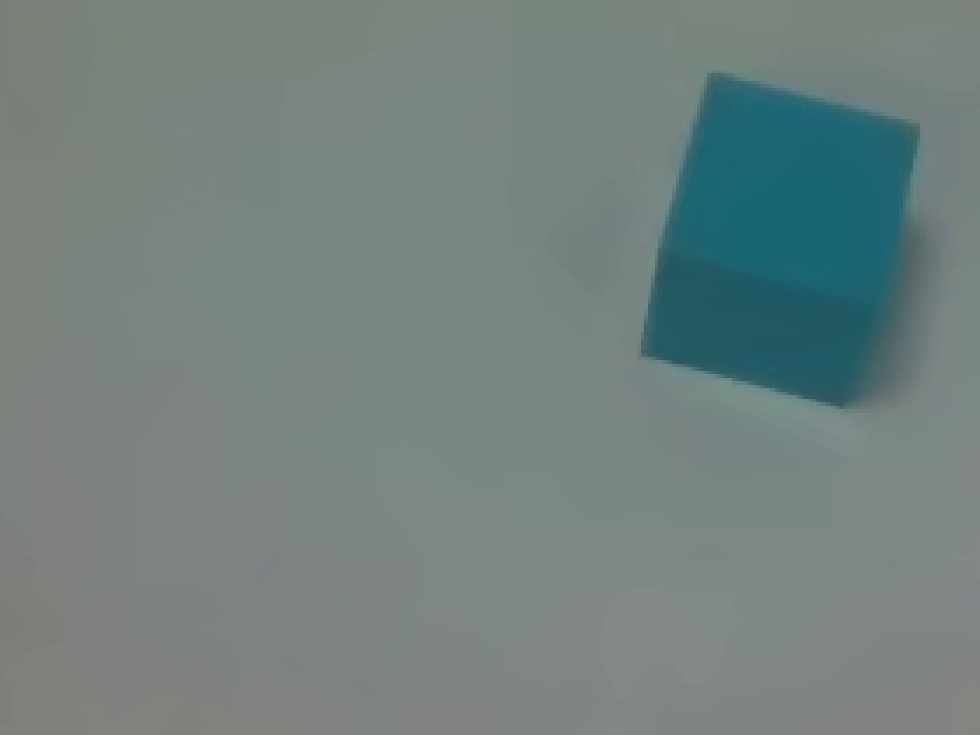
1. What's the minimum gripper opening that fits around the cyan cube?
About 4.2 cm
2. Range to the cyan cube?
About 37.6 cm
